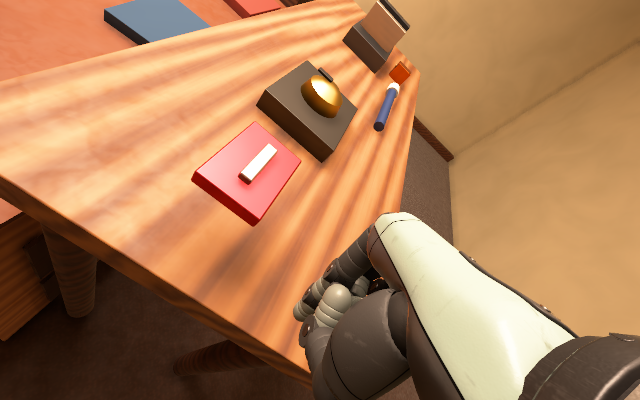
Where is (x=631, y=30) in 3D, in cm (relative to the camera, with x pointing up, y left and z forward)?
(141.4, -259.9, 220.5)

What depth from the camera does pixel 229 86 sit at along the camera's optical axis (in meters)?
0.402

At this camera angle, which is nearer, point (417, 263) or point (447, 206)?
point (417, 263)

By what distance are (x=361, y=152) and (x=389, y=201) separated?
0.116 m

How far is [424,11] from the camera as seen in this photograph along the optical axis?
8.371ft

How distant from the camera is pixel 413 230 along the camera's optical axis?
11.6cm

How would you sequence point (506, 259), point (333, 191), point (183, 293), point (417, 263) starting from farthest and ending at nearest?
point (506, 259) → point (333, 191) → point (183, 293) → point (417, 263)

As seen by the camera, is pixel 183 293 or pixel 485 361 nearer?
pixel 485 361

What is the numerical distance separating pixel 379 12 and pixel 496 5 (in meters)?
2.453

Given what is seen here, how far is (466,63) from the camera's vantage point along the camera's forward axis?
2.704 meters

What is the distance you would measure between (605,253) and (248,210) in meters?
2.052

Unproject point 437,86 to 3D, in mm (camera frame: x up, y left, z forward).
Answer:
(1254, -1298, 2919)

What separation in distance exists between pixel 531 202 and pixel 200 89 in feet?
8.003

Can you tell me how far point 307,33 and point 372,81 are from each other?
0.230m

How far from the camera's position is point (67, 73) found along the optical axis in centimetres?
26.7

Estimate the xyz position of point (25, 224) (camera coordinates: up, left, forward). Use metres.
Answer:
(-0.038, 0.455, 0.408)

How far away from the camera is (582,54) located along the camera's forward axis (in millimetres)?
2390

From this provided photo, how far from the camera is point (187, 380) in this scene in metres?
0.839

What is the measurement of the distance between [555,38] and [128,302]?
3.606m

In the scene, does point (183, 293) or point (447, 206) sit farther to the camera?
point (447, 206)

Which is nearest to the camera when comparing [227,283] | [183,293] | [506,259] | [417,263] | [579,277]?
[417,263]

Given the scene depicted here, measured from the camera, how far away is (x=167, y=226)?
25.4 centimetres

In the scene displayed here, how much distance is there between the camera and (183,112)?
0.329m
